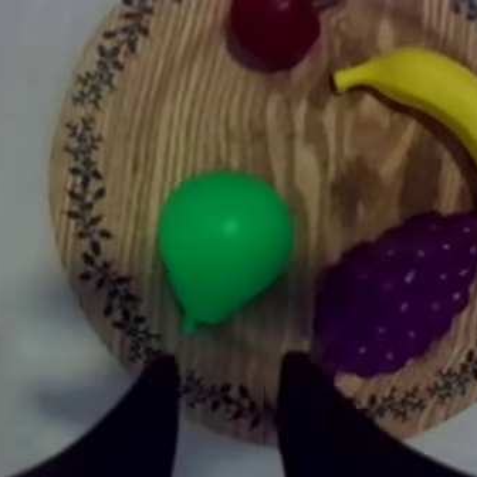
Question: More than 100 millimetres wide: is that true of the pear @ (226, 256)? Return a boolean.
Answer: false

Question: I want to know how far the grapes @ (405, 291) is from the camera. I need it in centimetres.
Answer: roughly 27.0 centimetres

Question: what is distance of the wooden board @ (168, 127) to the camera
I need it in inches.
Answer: roughly 12.5 inches

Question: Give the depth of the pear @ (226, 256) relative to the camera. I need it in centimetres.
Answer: roughly 26.6 centimetres

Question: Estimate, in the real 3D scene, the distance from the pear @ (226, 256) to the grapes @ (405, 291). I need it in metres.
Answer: roughly 0.093 metres

